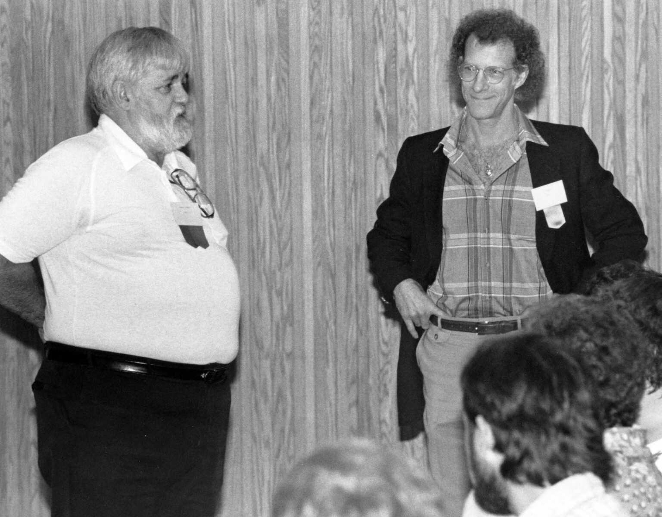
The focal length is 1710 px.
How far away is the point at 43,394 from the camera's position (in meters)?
5.21

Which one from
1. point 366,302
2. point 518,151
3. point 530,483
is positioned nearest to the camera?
point 530,483

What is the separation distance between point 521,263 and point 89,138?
161 centimetres

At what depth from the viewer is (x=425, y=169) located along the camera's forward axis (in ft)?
20.7

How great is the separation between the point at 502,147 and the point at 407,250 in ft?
1.91

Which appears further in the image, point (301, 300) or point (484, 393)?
point (301, 300)

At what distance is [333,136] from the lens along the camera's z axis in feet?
24.1

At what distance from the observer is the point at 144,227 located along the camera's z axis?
5190mm

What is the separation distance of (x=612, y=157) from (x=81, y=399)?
2663 mm

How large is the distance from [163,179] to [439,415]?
1415 mm

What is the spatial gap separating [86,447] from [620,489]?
7.06 feet

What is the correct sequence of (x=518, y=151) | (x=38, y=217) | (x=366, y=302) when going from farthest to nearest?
(x=366, y=302), (x=518, y=151), (x=38, y=217)

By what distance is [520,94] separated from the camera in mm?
6375

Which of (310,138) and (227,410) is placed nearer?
(227,410)

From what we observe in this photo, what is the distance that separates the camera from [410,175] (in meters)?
6.38

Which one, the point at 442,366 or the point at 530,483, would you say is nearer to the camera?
the point at 530,483

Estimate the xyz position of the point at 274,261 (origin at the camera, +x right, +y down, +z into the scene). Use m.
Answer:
(-0.25, 0.01, 7.55)

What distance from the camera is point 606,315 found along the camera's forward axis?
376 centimetres

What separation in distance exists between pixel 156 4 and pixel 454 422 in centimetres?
253

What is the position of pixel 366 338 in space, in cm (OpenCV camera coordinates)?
(15, 35, 740)

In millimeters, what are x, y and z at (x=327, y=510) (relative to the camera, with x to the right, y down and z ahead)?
(-4, 317, 2156)

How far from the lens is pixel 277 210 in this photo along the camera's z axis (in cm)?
750

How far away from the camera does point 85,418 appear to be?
16.8ft
